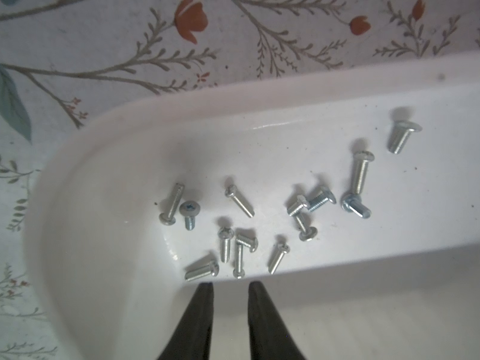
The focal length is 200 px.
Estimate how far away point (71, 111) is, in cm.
10.6
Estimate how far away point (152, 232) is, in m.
0.12
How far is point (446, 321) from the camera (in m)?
0.14
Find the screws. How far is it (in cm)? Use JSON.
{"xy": [239, 201], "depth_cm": 11.9}
